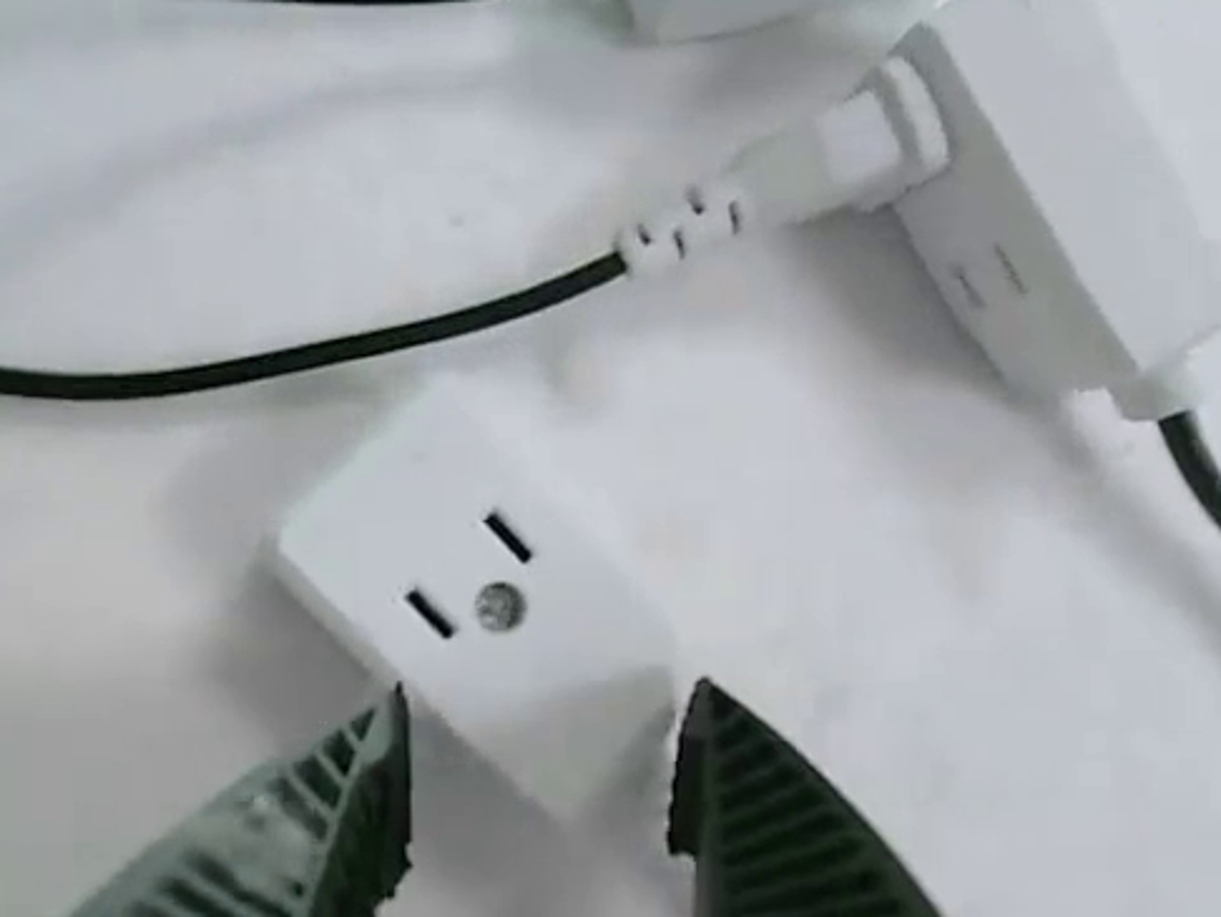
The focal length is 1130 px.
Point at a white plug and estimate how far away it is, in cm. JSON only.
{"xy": [852, 144], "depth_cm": 14.7}
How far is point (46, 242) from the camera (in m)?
0.153
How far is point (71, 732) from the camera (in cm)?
14.4
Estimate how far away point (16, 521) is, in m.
0.147
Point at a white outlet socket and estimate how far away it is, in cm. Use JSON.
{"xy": [476, 584], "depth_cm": 13.4}
